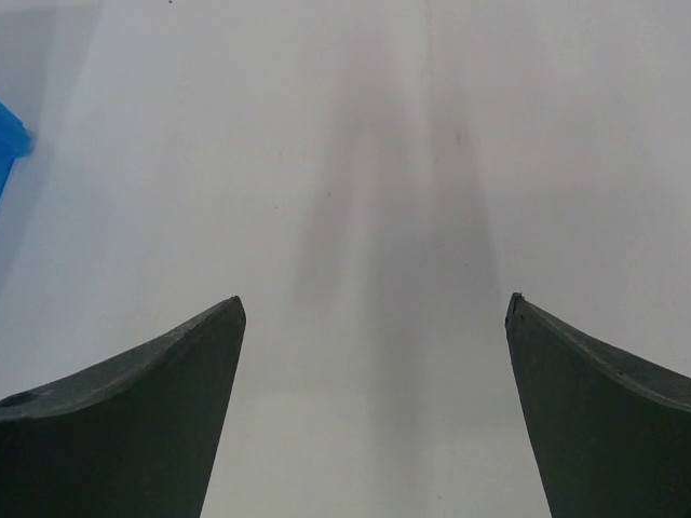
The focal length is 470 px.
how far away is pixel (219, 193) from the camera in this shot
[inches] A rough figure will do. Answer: 11 inches
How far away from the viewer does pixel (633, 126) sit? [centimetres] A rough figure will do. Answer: 26 centimetres
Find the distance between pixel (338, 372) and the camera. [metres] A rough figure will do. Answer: 0.22 metres
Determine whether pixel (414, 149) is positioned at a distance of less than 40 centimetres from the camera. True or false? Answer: true
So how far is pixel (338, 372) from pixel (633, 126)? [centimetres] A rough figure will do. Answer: 22 centimetres
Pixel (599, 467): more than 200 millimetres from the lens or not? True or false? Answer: false
